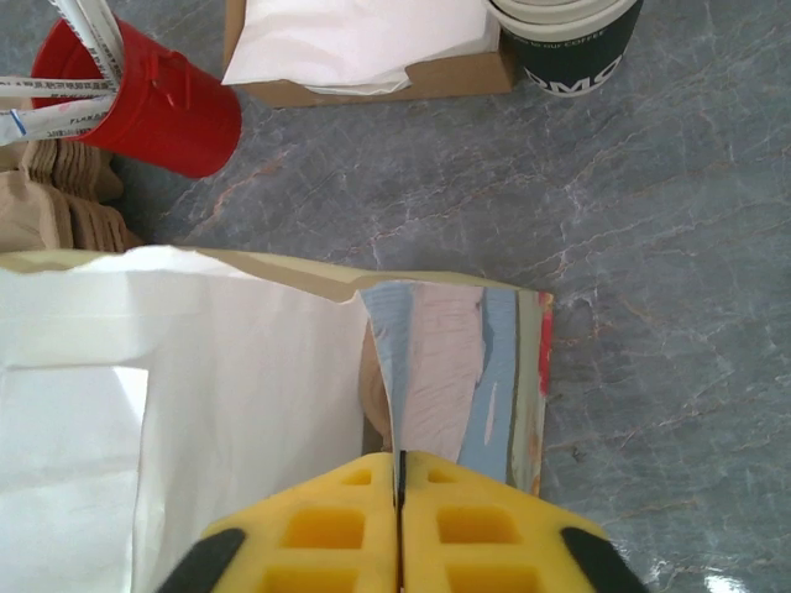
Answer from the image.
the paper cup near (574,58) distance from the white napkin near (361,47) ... 14.5 centimeters.
